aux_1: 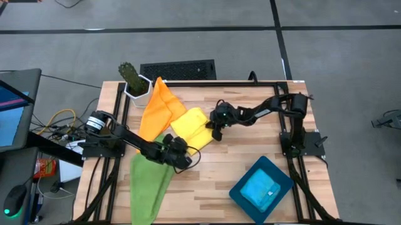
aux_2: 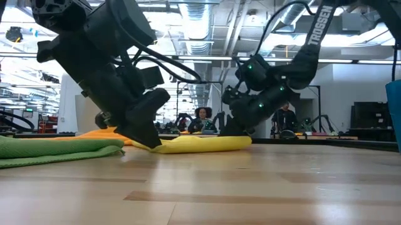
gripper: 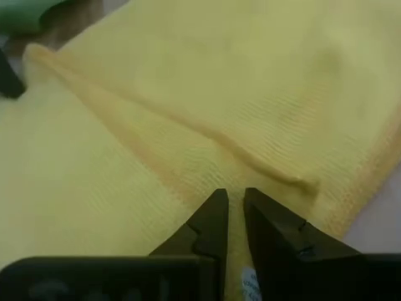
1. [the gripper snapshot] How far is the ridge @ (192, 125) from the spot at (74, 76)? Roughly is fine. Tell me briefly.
About 78 millimeters apart.
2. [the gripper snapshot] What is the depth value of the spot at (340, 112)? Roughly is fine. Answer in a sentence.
It's about 112 millimeters away.
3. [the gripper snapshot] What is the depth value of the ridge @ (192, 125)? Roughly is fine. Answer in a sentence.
Its depth is about 123 millimeters.
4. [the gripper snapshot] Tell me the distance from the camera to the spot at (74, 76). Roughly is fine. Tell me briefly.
About 151 millimeters.
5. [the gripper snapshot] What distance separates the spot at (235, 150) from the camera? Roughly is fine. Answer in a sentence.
I'd estimate 112 millimeters.
